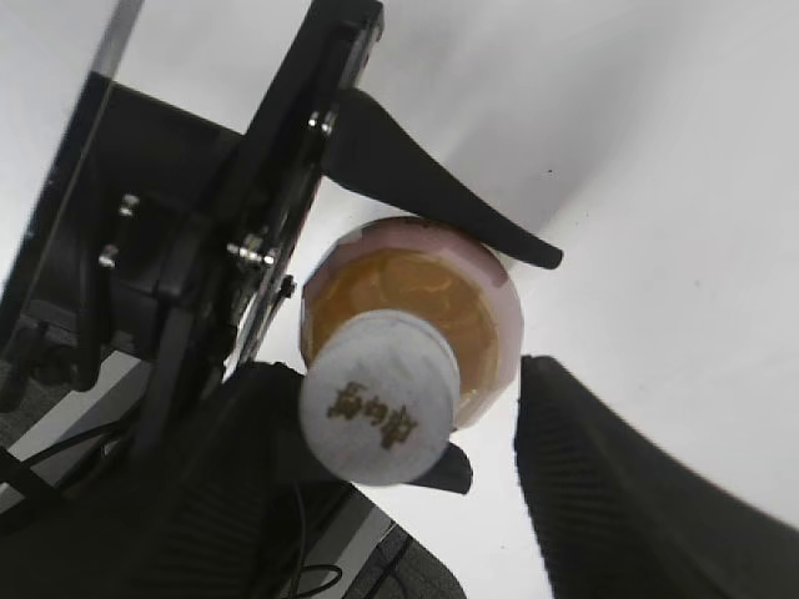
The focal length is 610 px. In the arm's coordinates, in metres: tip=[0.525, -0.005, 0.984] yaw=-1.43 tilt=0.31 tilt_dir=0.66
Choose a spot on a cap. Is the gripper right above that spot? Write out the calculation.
Cap: pixel (380, 397)
Spot straight below the gripper: (396, 405)
Gap right in the image ≈ 0.000 m
Gap up in the image ≈ 0.007 m
Image right, in the arm's axes = (cos(yaw), sin(yaw)) = (cos(-1.43), sin(-1.43)) = (0.140, -0.990)
Image up, in the arm's axes = (-sin(yaw), cos(yaw)) = (0.990, 0.140)
Move = gap right · image right + gap up · image up = 0.000 · (0.140, -0.990) + 0.007 · (0.990, 0.140) = (0.007, 0.001) m
Goal = tip + move = (0.525, -0.005) + (0.007, 0.001) = (0.532, -0.004) m
Distance to move = √(0.007² + 0.001²) = 0.007 m
Lined up (within 0.02 m)? 0.007 < 0.02, so yes
